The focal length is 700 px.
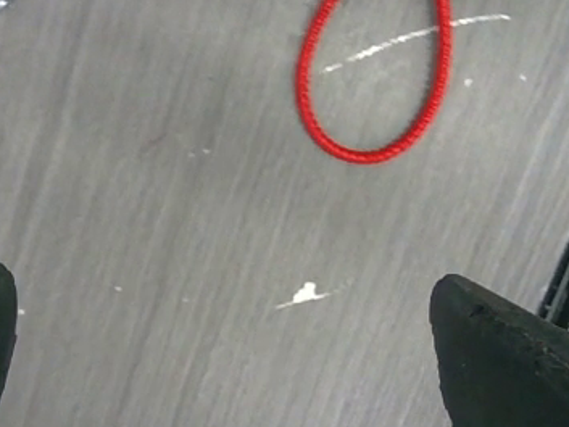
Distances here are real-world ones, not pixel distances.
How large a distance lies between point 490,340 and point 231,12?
20.5 cm

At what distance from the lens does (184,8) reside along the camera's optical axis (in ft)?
0.93

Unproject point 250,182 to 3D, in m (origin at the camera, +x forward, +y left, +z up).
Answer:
(0.299, 0.015, 0.013)

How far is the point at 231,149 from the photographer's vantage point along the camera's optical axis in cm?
29.5

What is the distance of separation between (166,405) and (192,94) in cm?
14.1

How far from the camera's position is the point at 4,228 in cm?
29.6

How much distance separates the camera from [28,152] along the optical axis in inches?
11.43

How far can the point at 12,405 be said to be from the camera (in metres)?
0.31

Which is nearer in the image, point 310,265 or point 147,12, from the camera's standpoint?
point 147,12

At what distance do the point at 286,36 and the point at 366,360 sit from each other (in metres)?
0.15

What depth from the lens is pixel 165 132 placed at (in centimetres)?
29.3

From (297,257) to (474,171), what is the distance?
0.275 feet

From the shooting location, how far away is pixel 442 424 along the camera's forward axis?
0.33m

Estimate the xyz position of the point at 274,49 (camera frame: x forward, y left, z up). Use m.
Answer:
(0.289, 0.004, 0.068)

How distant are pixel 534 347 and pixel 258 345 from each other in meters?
0.22

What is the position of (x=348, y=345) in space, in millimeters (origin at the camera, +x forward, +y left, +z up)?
(316, -28, -59)

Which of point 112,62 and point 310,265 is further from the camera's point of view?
point 310,265

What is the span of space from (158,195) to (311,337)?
3.65 inches

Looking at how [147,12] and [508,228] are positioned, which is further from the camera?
[508,228]

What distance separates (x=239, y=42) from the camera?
287 millimetres

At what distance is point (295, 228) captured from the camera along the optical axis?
0.30 meters
